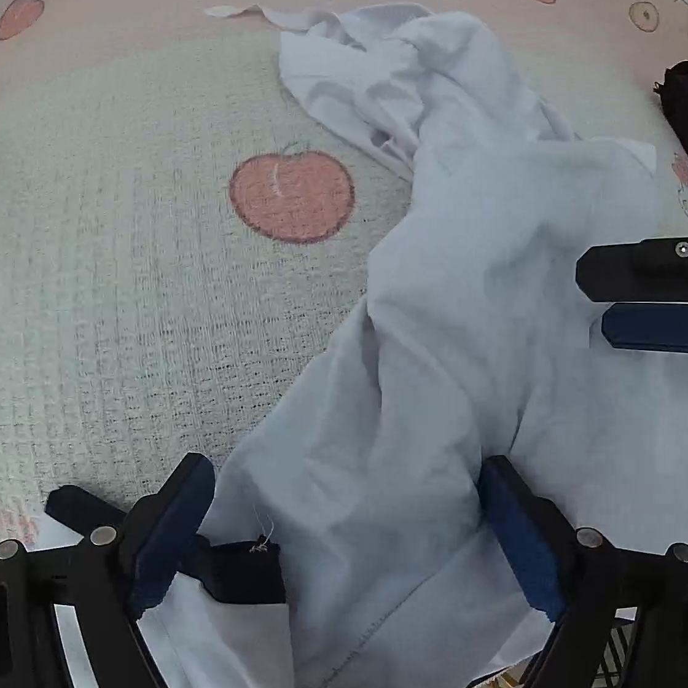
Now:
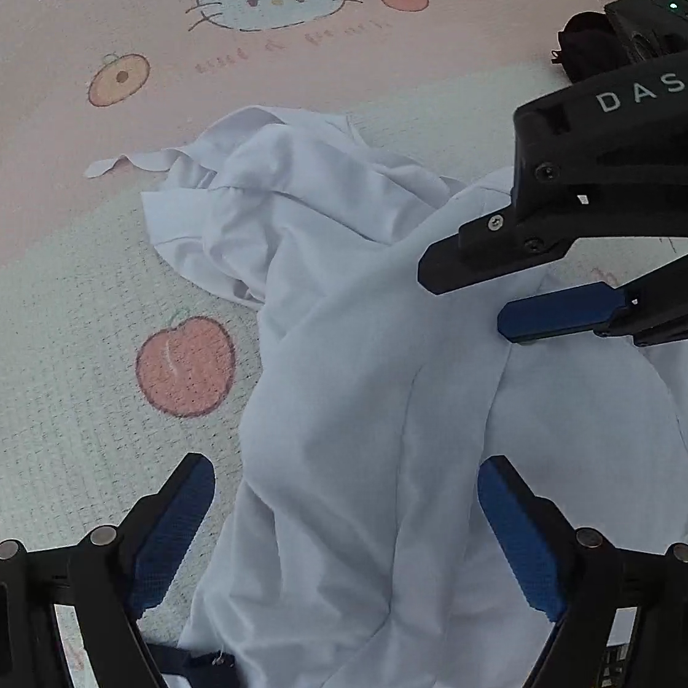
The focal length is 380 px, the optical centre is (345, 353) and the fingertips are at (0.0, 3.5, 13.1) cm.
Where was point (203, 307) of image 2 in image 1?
[326, 146]
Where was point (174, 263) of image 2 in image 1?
[304, 99]
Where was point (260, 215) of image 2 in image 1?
[418, 83]
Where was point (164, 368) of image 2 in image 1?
[266, 188]
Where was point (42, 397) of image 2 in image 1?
[91, 192]
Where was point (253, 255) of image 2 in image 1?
[408, 109]
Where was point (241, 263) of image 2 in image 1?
[396, 111]
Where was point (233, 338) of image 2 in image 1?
[354, 182]
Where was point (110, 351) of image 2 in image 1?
[201, 159]
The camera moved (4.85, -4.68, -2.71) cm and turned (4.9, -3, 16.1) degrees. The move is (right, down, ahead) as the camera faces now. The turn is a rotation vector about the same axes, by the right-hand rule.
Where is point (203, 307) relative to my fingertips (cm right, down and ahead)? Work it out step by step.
In image 1: (326, 146)
Lens distortion: too large to triangulate
Estimated depth ≈ 26.4 cm
Right of the camera ≈ -10.5 cm
Down from the camera ≈ -3.4 cm
From the fingertips = (right, down, depth) − fingertips = (-10.5, -3.4, 26.4) − (0.0, 3.5, 13.1) = (-10.5, -6.9, 13.3) cm
Would closing now pinch that exact spot? no
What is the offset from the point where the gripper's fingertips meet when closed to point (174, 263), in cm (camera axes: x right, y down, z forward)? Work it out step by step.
In image 1: (304, 99)
Lens distortion: too large to triangulate
Estimated depth ≈ 26.3 cm
Right of the camera ≈ -13.1 cm
Down from the camera ≈ -6.9 cm
From the fingertips = (right, down, depth) − fingertips = (-13.1, -6.9, 26.3) − (0.0, 3.5, 13.1) = (-13.1, -10.4, 13.2) cm
Would closing now pinch that exact spot? no
